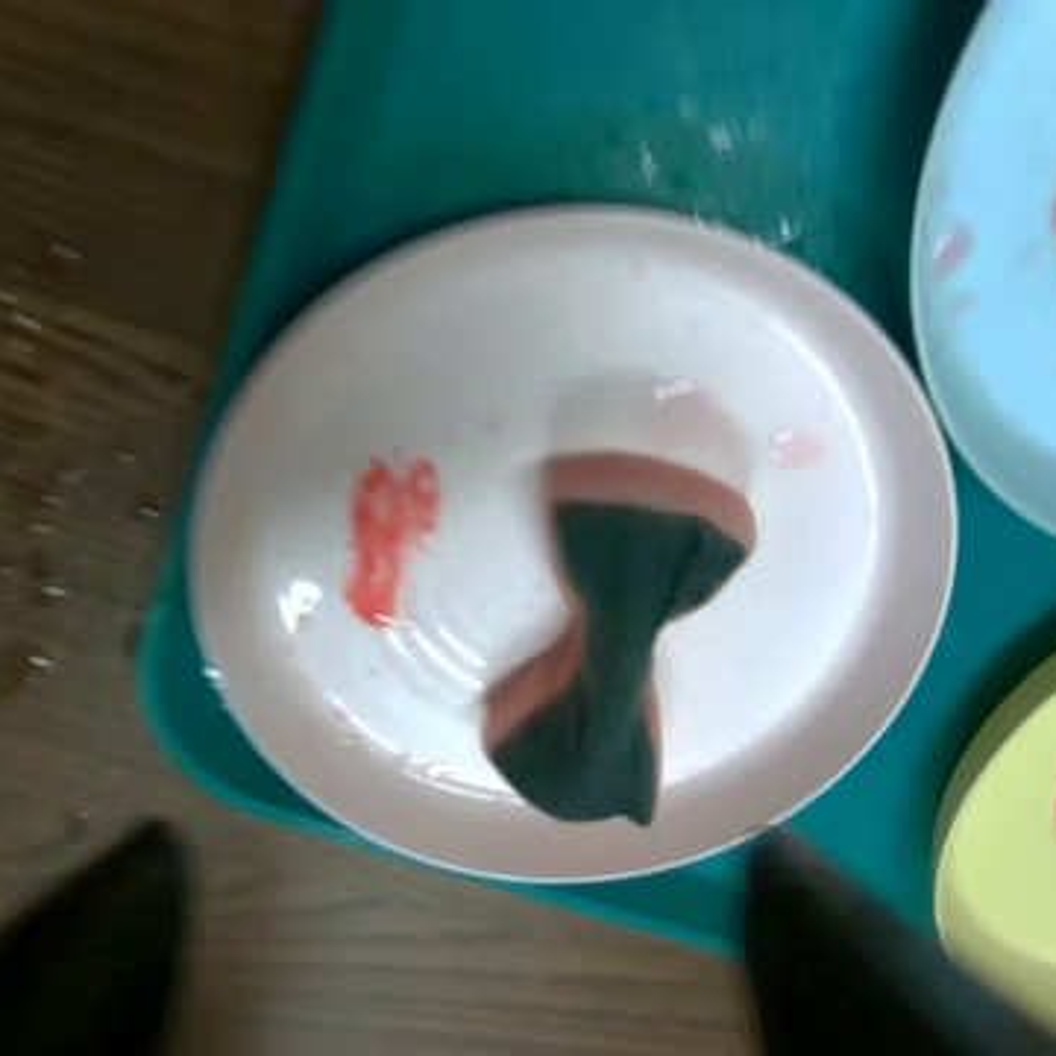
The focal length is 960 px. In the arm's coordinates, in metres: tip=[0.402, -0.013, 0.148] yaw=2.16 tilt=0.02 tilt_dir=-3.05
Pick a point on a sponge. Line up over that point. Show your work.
Sponge: at (655, 529)
Spot straight below the gripper: (459, 407)
Offset right in the picture: about 0.045 m
Offset up in the picture: about -0.021 m
Picture right, in the arm's axes = (cos(yaw), sin(yaw)) = (cos(2.16), sin(2.16)) = (-0.556, 0.831)
Picture up, in the arm's axes = (-sin(yaw), cos(yaw)) = (-0.831, -0.556)
Move = offset right * picture right + offset up * picture up = 0.045 * (-0.556, 0.831) + (-0.021) * (-0.831, -0.556) = (-0.008, 0.049) m
New position = tip + move = (0.402, -0.013) + (-0.008, 0.049) = (0.394, 0.036) m
Distance to move = sqrt((-0.008)^2 + 0.049^2) = 0.050 m
Already lined up (within 0.02 m)? 0.050 >= 0.02, so no
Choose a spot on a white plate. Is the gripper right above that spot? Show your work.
White plate: at (538, 338)
Spot straight below the gripper: (459, 407)
Offset right in the picture: about 0.018 m
Offset up in the picture: about 0.018 m
Picture right, in the arm's axes = (cos(yaw), sin(yaw)) = (cos(2.16), sin(2.16)) = (-0.556, 0.831)
Picture up, in the arm's axes = (-sin(yaw), cos(yaw)) = (-0.831, -0.556)
Move = offset right * picture right + offset up * picture up = 0.018 * (-0.556, 0.831) + 0.018 * (-0.831, -0.556) = (-0.025, 0.005) m
New position = tip + move = (0.402, -0.013) + (-0.025, 0.005) = (0.377, -0.008) m
Distance to move = sqrt((-0.025)^2 + 0.005^2) = 0.025 m
Lined up (within 0.02 m)? 0.025 >= 0.02, so no
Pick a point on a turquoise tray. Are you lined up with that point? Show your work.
Turquoise tray: at (734, 112)
Spot straight below the gripper: (459, 407)
Offset right in the picture: about 0.059 m
Offset up in the picture: about 0.067 m
Picture right, in the arm's axes = (cos(yaw), sin(yaw)) = (cos(2.16), sin(2.16)) = (-0.556, 0.831)
Picture up, in the arm's axes = (-sin(yaw), cos(yaw)) = (-0.831, -0.556)
Move = offset right * picture right + offset up * picture up = 0.059 * (-0.556, 0.831) + 0.067 * (-0.831, -0.556) = (-0.088, 0.012) m
New position = tip + move = (0.402, -0.013) + (-0.088, 0.012) = (0.314, -0.001) m
Distance to move = sqrt((-0.088)^2 + 0.012^2) = 0.089 m
Lined up (within 0.02 m)? 0.089 >= 0.02, so no
